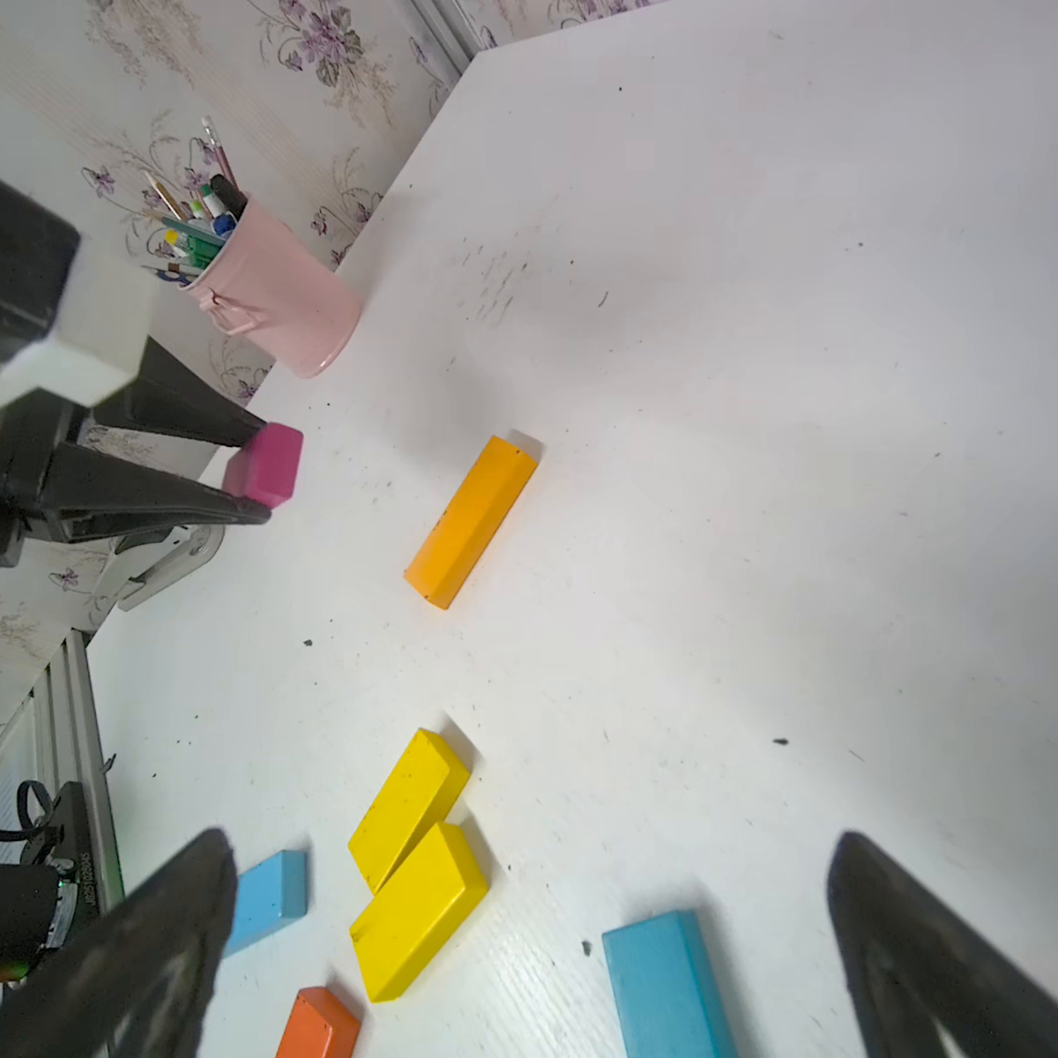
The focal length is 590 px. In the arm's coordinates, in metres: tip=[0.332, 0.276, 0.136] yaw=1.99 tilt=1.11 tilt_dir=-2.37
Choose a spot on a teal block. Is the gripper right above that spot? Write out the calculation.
Teal block: at (668, 1001)
Where the gripper would land: (754, 887)
Offset right in the image ~ -0.027 m
Offset up in the image ~ -0.028 m
Image right, in the arm's axes = (cos(yaw), sin(yaw)) = (cos(1.99), sin(1.99)) = (-0.407, 0.913)
Image up, in the arm's axes = (-sin(yaw), cos(yaw)) = (-0.913, -0.407)
Move = offset right * image right + offset up * image up = -0.027 * (-0.407, 0.913) + (-0.028) * (-0.913, -0.407) = (0.037, -0.013) m
Goal = tip + move = (0.332, 0.276) + (0.037, -0.013) = (0.369, 0.263) m
Length of the move = sqrt(0.037**2 + (-0.013)**2) = 0.039 m
Lined up (within 0.02 m)? 0.039 >= 0.02, so no
